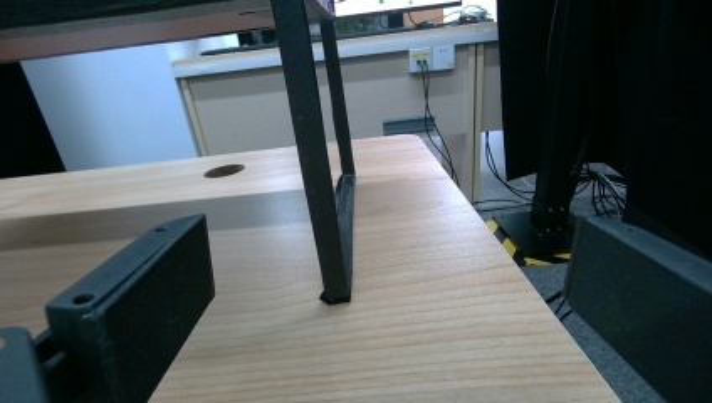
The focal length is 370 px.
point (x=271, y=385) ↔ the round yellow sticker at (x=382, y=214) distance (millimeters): Round yellow sticker not visible.
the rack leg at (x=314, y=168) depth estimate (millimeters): 189
